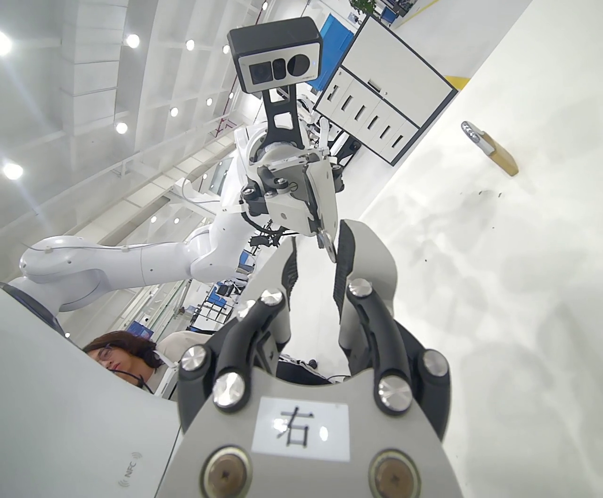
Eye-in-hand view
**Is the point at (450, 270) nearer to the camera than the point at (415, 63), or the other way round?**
The point at (450, 270), by the look of it.

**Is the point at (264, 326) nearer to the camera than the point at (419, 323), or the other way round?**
The point at (264, 326), by the look of it.

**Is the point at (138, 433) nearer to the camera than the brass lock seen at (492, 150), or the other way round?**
The brass lock seen at (492, 150), by the look of it.

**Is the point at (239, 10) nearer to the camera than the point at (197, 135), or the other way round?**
The point at (239, 10), by the look of it.

